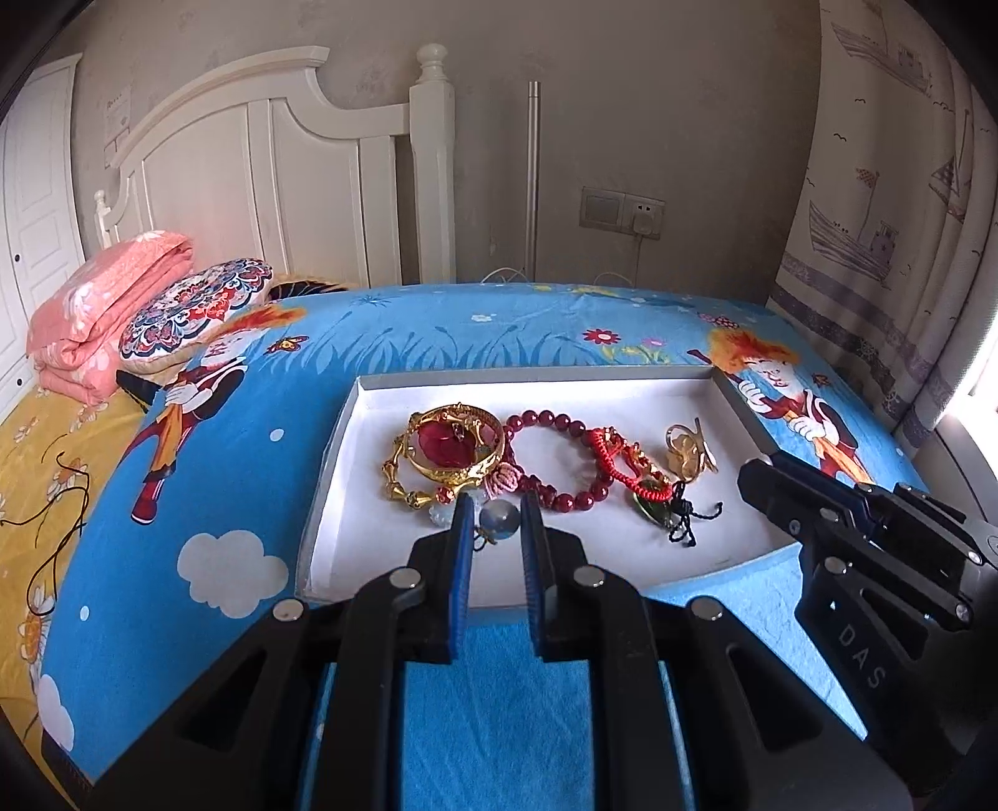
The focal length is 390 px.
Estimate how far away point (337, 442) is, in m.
0.223
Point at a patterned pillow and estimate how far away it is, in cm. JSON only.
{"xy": [194, 309], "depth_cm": 50.3}
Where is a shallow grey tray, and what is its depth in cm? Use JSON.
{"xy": [531, 376], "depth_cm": 28.4}
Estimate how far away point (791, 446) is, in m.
0.262
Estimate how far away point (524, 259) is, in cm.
72.9
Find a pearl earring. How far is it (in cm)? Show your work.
Pixel: (501, 523)
Opposite edges: (484, 536), (512, 503)
Span in pixels = √((512 − 484)² + (536 − 503)²) = 43 px
True span ≈ 1.4 cm
Depth = focal length × true span ÷ span in pixels = 390 × 1.4 ÷ 43 = 12.7 cm
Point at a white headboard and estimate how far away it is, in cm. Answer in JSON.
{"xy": [300, 175], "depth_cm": 68.1}
